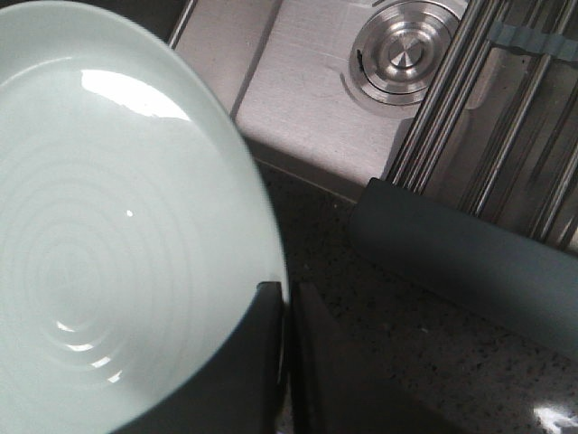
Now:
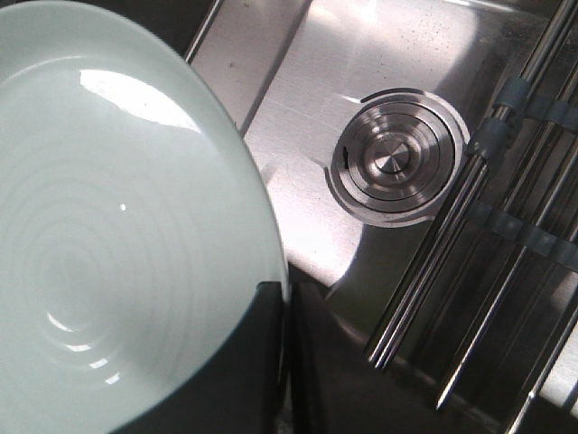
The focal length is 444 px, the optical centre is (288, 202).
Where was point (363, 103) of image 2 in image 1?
[374, 7]
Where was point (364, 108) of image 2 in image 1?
[375, 11]
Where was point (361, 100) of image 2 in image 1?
[372, 5]
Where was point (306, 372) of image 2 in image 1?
on the gripper
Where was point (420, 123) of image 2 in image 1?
[428, 17]
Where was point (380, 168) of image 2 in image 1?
[396, 65]
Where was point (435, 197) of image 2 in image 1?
hidden
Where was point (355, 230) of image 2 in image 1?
[373, 126]
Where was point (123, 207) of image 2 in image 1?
moved
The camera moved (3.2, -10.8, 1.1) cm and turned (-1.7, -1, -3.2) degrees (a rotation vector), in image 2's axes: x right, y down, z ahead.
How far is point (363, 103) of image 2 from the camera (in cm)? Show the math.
Same point in image 1: (374, 7)
Lens distortion: small
Without the rotation = (374, 7) rotated by (1.7, 1, 3.2) degrees = (395, -4)
Disparity in y = -4 - 103 = -107 px
Pixels from centre = -4 - 202 = -206 px
Depth = (focal length * move down - pixels from centre * move ahead) / disparity = (444 * (-10.8) - (-206) * 1.1) / (-107) = (-4795.2 - (-226.6)) / (-107) = -4568.6 / (-107) = 42.7 cm
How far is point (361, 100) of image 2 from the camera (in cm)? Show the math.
Same point in image 1: (372, 5)
Lens distortion: small
Without the rotation = (372, 5) rotated by (1.7, 1, 3.2) degrees = (393, -6)
Disparity in y = -6 - 100 = -106 px
Pixels from centre = -6 - 202 = -208 px
Depth = (focal length * move down - pixels from centre * move ahead) / disparity = (444 * (-10.8) - (-208) * 1.1) / (-106) = (-4795.2 - (-228.8)) / (-106) = -4566.4 / (-106) = 43.1 cm
